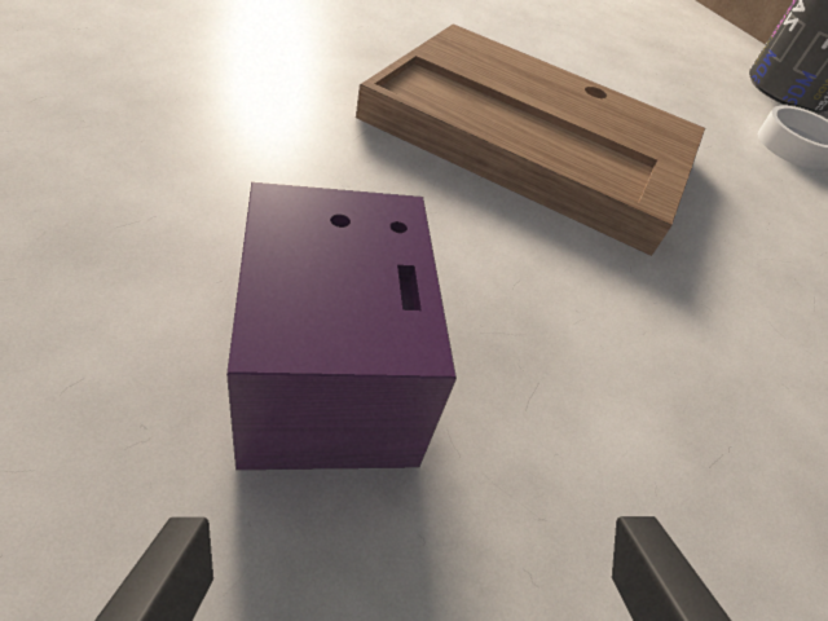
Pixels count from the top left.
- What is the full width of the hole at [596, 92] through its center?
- 0.6 in
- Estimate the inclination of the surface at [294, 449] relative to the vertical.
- 0 deg
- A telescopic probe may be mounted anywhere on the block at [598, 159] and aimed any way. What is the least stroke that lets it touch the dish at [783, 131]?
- 3.0 in
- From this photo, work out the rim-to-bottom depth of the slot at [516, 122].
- 0.2 in
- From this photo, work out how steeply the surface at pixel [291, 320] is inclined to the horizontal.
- 0 deg
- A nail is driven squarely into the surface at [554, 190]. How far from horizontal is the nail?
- 0 deg
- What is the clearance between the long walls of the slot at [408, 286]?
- 0.2 in
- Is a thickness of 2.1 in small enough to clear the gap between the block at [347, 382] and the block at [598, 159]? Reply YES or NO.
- YES
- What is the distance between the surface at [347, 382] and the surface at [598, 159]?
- 9.3 in
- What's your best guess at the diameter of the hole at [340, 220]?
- 0.3 in
